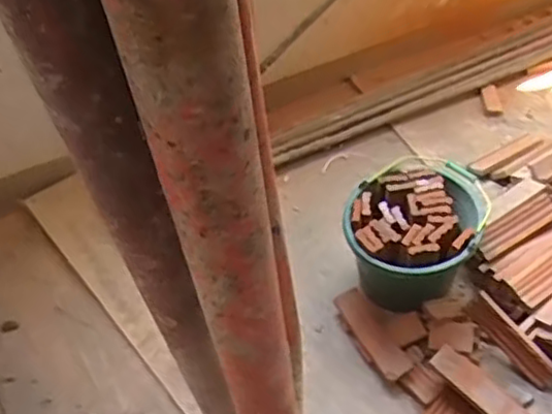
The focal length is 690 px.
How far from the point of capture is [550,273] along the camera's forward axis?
1519 mm

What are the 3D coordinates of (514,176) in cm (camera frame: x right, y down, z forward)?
(61.0, -7.9, 177.0)

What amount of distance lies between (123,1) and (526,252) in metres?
1.50

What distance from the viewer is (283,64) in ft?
5.99

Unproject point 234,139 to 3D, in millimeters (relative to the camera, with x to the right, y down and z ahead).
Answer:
(-15, -25, 259)

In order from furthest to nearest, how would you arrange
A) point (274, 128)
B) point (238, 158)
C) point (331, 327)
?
point (274, 128)
point (331, 327)
point (238, 158)

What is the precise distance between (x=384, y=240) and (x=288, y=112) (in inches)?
25.99

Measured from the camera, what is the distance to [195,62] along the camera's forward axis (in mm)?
225

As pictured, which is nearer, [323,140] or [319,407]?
[319,407]

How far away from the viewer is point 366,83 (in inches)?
81.37

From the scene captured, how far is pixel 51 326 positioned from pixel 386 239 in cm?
78.1

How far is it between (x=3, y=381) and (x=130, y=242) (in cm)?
130.4

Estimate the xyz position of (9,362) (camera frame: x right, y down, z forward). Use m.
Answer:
(-0.578, 0.338, 1.511)

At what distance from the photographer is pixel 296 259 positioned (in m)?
1.76

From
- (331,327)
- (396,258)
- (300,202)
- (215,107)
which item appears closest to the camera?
(215,107)

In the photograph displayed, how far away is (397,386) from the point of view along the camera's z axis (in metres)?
1.45

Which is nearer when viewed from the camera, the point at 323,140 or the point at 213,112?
the point at 213,112

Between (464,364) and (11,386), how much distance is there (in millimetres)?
947

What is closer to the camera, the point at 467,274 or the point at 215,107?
the point at 215,107

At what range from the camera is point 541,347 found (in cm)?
144.3

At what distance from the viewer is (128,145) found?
280mm

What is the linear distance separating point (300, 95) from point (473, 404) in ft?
3.11

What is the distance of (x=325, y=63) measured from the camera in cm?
184.3
